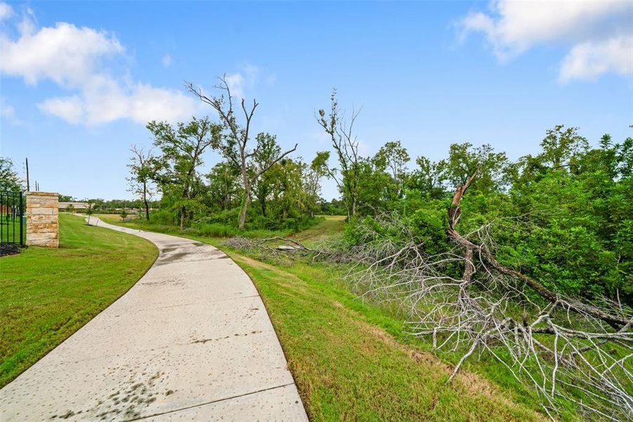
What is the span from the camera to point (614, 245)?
3.65 metres

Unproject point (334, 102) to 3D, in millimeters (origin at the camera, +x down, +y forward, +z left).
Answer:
(-7885, 16734, -1327)

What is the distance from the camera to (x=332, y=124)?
1717cm

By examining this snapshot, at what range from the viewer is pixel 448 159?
19406 mm

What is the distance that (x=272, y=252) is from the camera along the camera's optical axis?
864cm

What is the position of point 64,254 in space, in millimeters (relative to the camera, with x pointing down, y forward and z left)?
(1203, 6312, 6892)

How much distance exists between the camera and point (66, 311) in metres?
3.20

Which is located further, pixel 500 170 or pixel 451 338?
pixel 500 170

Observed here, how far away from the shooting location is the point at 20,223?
6.61m

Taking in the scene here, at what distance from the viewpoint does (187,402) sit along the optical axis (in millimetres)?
1791

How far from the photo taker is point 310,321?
10.3ft

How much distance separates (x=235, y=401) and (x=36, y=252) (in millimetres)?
8032

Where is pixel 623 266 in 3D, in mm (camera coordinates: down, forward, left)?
(816, 3410, -4545)

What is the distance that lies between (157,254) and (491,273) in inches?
388

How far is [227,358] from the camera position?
234cm

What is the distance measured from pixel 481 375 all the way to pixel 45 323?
5041 mm

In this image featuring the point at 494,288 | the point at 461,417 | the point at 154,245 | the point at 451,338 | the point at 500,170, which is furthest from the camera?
the point at 500,170

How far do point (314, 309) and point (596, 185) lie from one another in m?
6.13

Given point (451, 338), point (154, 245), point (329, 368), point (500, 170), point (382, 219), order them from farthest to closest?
point (500, 170), point (154, 245), point (382, 219), point (451, 338), point (329, 368)

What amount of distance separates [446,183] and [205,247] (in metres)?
18.7

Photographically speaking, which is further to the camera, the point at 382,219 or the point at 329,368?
the point at 382,219

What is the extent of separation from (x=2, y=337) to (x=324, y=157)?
21.6 metres

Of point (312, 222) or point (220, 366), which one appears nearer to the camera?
point (220, 366)
